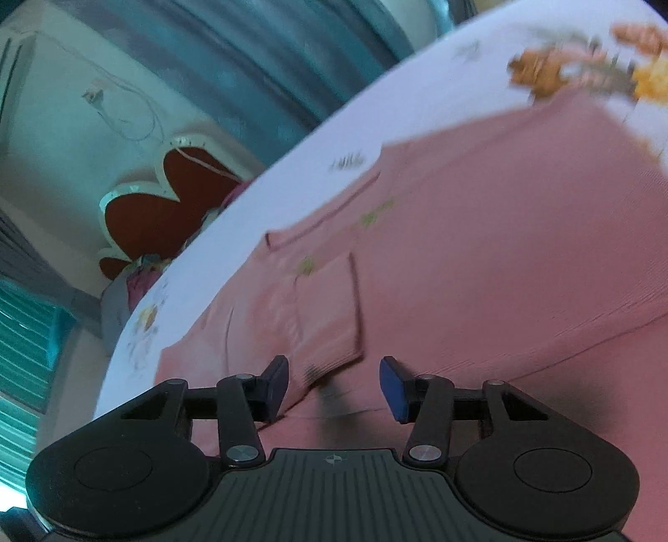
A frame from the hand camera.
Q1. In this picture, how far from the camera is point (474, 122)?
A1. Depth: 22.3 cm.

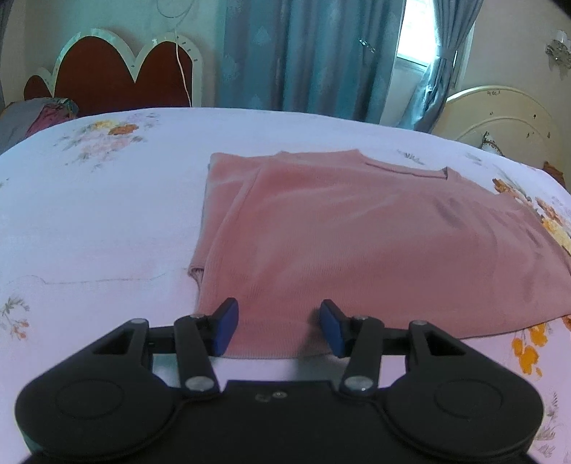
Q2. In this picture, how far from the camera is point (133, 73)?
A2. Depth: 106.7 cm.

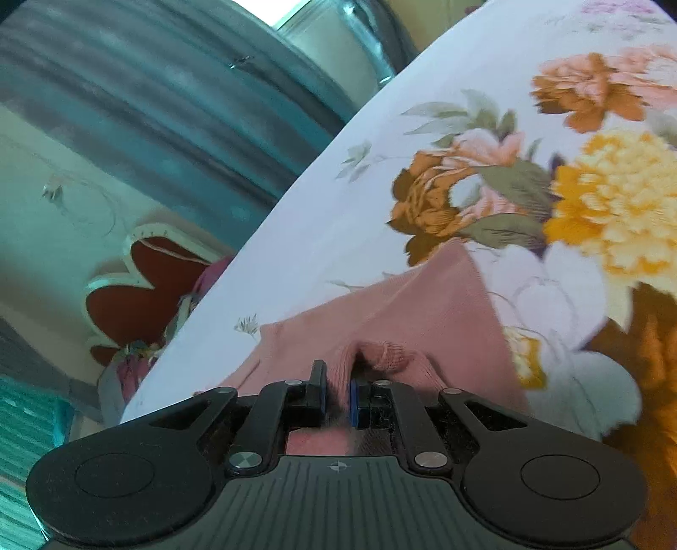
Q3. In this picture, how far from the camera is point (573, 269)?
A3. Depth: 12.9 cm.

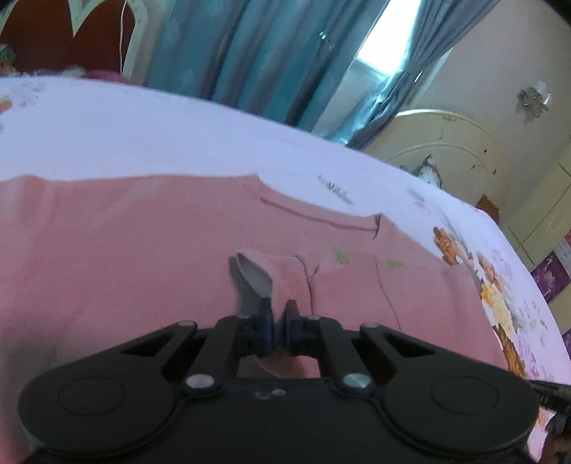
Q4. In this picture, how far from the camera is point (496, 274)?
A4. Depth: 44.5 cm.

